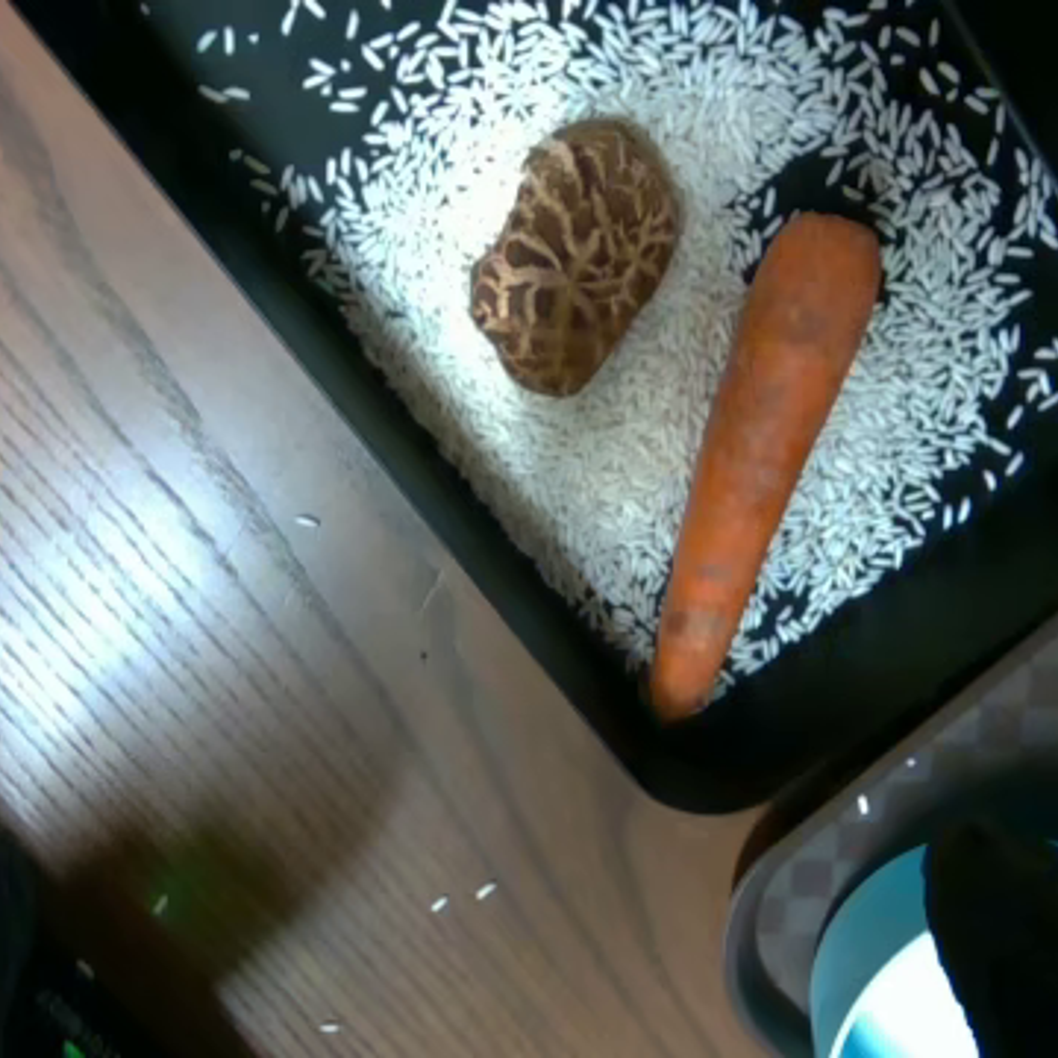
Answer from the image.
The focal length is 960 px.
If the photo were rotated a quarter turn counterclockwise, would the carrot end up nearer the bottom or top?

top

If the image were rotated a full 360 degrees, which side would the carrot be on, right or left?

right

